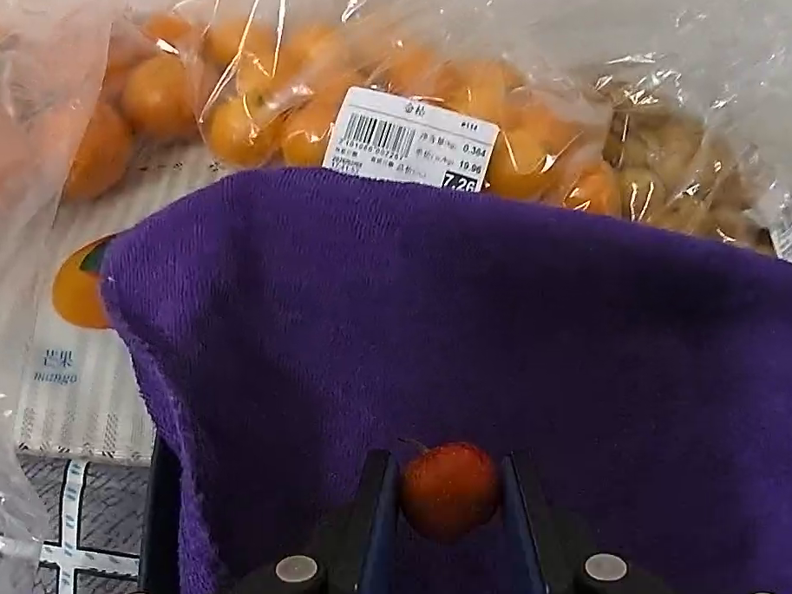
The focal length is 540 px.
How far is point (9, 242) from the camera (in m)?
0.11
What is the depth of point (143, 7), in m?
0.17
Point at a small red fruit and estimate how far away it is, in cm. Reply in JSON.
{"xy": [450, 489], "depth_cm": 11.1}
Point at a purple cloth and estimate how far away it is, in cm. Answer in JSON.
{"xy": [544, 337], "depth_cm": 17.2}
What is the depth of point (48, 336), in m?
0.14
